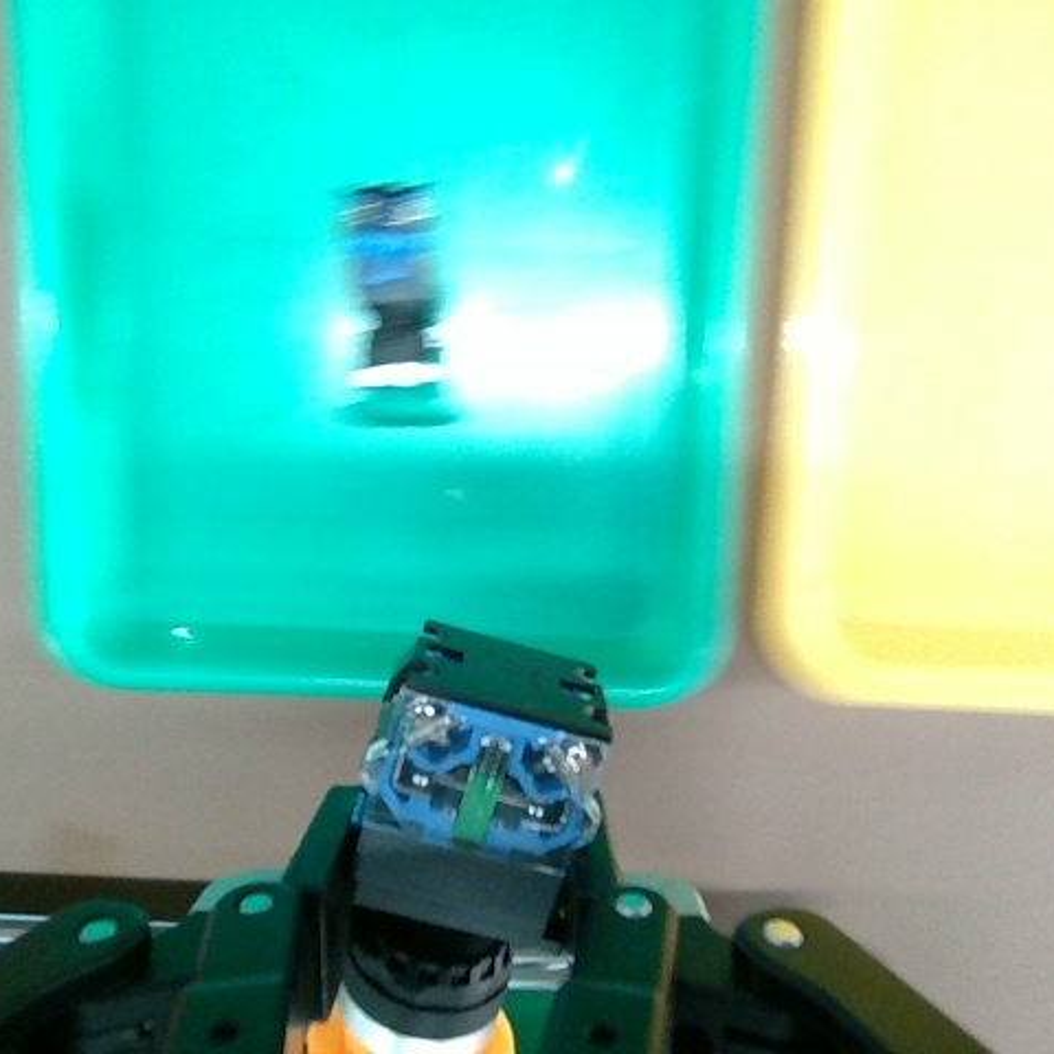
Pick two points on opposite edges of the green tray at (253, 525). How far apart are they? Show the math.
Actual size ≈ 25.9 cm
Opposite edges: (23, 352), (747, 352)
Apparent size = 747 − 23 = 724 px
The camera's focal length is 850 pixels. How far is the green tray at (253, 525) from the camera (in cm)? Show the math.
Distance from the camera = focal length × actual size ÷ apparent size = 850 × 25.9 ÷ 724 = 30.4 cm
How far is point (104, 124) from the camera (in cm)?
30.7
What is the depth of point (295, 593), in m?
0.33
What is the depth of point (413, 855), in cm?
13.0
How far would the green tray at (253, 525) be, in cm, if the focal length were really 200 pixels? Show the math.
Distance from the camera = focal length × actual size ÷ apparent size = 200 × 25.9 ÷ 724 = 7.2 cm
